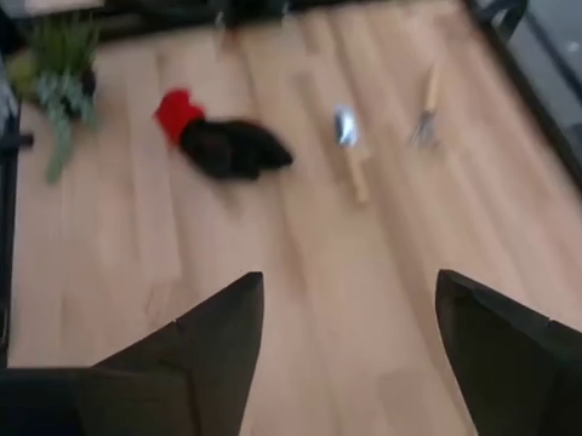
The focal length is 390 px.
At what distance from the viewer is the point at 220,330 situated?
2.76 inches

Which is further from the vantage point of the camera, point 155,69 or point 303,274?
point 155,69

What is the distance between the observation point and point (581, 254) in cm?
46.6

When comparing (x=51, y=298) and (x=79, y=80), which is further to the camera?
(x=79, y=80)

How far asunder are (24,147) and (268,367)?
0.448m

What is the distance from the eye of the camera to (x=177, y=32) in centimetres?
64.9

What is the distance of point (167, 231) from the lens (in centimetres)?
49.9

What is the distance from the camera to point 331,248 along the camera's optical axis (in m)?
0.482

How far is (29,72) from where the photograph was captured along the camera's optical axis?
1.688 ft

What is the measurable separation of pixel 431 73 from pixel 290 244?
1.155 feet

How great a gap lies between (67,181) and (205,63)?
264 millimetres

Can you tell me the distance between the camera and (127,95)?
595 mm

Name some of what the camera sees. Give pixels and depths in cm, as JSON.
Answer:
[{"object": "spiky potted plant", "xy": [58, 61], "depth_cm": 51.0}, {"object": "wooden-handled trowel", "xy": [348, 145], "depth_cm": 53.1}, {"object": "rake", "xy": [427, 112], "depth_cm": 55.3}]

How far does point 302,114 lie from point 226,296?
51.4 centimetres

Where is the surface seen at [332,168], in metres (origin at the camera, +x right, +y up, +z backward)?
(0.058, 0.066, -0.530)

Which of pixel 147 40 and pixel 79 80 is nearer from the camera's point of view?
pixel 79 80

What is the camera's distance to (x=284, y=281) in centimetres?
46.7

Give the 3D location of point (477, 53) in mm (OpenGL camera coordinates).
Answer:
(301, 265, -612)
